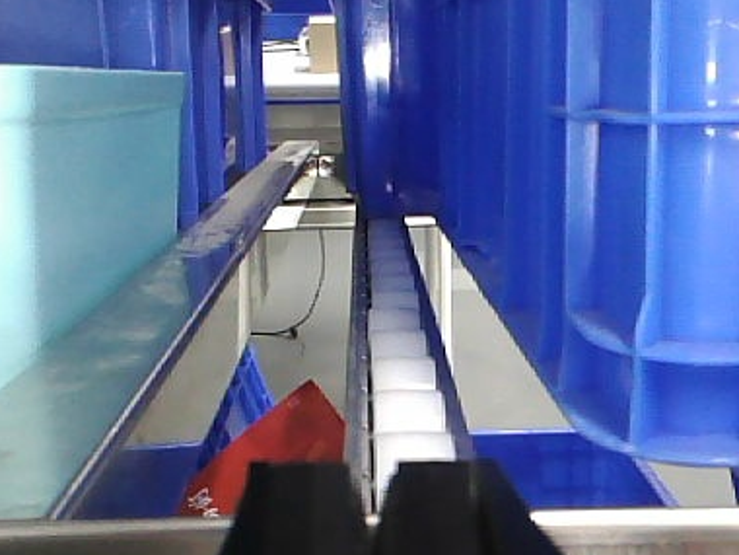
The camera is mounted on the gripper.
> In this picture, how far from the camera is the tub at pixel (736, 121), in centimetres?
20.9 cm
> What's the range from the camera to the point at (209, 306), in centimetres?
40.3 cm
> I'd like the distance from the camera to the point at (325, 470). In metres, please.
0.106 m
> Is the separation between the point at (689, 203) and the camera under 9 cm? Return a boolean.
false
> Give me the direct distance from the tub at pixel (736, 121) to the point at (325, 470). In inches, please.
5.7 in
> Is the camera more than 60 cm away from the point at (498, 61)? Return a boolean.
false
